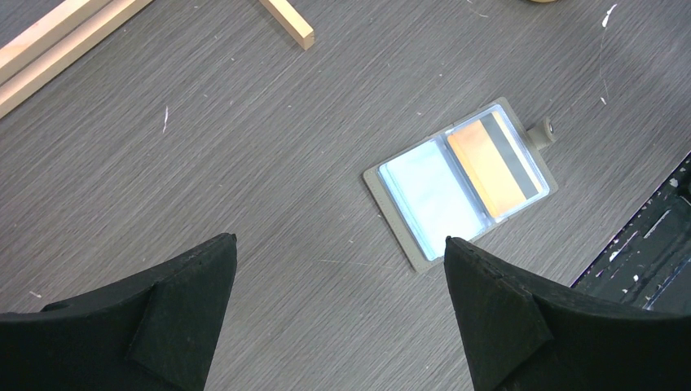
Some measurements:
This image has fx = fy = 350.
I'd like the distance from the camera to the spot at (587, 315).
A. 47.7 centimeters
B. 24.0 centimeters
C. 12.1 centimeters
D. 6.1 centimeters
D
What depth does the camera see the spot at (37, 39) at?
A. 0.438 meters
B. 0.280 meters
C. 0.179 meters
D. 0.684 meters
B
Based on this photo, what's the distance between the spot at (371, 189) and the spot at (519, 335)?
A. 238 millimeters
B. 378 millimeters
A
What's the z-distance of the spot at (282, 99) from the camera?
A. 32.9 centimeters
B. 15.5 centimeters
A
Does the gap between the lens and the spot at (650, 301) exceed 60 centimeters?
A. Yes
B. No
B
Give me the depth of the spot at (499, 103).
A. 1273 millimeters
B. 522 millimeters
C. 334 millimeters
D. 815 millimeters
C
